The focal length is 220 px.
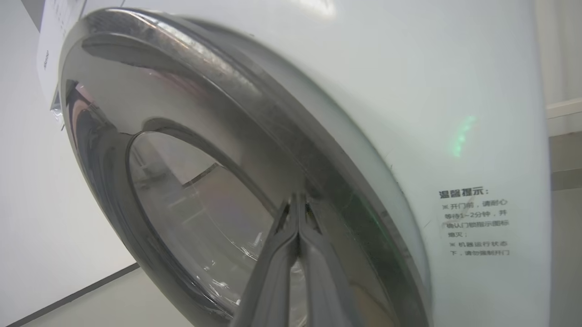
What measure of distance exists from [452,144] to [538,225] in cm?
5.1

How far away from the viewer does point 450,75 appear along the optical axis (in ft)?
0.279

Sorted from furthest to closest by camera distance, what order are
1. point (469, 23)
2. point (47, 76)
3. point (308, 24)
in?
point (47, 76)
point (308, 24)
point (469, 23)

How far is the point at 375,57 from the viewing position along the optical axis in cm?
9.6

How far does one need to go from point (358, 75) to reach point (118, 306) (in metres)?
1.445

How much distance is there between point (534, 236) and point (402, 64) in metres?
0.095

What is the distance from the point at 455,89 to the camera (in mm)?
86

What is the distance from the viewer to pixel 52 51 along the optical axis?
0.844 ft

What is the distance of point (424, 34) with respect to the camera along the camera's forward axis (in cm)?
8.4

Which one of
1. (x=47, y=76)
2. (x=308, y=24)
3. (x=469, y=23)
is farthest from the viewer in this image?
(x=47, y=76)

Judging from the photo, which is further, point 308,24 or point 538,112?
point 308,24

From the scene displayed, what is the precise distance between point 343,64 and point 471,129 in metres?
0.061

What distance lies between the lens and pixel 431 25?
0.082m

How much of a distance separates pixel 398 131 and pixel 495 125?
36 mm

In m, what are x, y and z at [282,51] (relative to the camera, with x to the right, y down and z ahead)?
(-0.005, -0.058, 0.114)

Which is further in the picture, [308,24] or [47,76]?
[47,76]

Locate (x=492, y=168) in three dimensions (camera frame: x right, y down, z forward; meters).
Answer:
(0.084, 0.003, 0.090)

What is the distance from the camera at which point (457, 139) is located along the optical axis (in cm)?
9.2

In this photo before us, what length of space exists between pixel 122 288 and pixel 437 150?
1.564 m

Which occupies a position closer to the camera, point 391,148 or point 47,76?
point 391,148

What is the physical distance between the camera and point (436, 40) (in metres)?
0.083

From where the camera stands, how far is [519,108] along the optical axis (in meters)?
0.078

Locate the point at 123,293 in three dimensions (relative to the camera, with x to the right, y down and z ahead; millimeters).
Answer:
(-862, 676, 1103)
